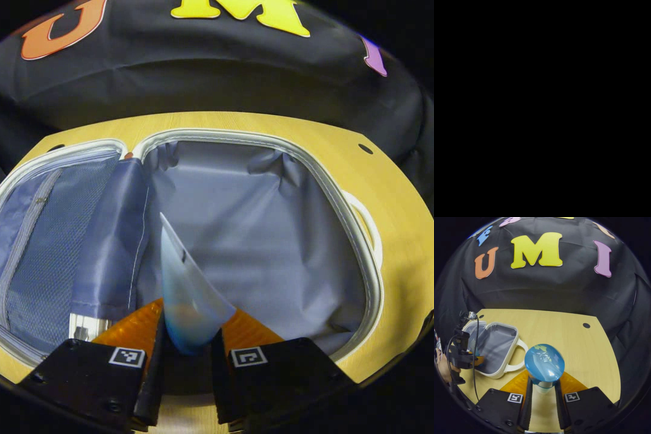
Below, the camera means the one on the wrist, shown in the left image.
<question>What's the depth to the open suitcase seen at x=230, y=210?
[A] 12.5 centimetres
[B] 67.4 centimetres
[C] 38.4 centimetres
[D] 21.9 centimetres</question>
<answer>[D]</answer>
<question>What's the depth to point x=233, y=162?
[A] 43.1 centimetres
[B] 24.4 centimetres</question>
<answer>[B]</answer>
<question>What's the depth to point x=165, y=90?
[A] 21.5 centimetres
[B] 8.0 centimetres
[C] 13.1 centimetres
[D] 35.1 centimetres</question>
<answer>[D]</answer>
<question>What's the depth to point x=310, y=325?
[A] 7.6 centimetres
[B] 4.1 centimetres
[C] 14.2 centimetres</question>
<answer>[C]</answer>
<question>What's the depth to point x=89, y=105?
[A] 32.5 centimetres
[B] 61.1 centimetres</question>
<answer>[A]</answer>
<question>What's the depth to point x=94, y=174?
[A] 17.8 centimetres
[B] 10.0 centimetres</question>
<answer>[A]</answer>
